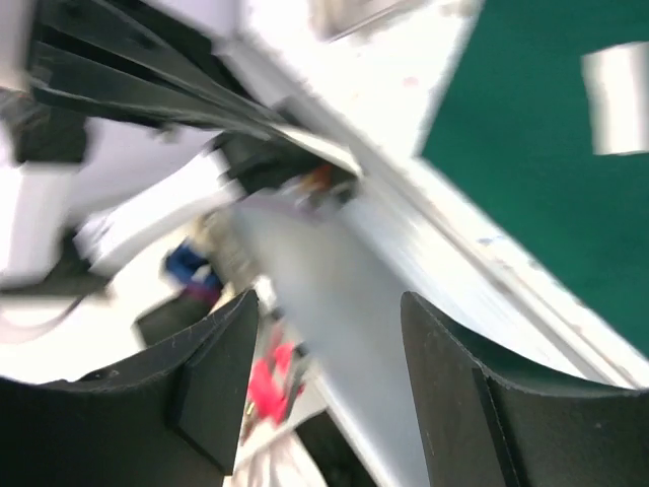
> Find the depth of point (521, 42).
30.9 cm.
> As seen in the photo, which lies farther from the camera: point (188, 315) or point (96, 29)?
Point (188, 315).
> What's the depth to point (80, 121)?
30.6 cm.
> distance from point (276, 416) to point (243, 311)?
107.3 cm.
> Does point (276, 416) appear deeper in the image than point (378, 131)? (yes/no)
Yes.
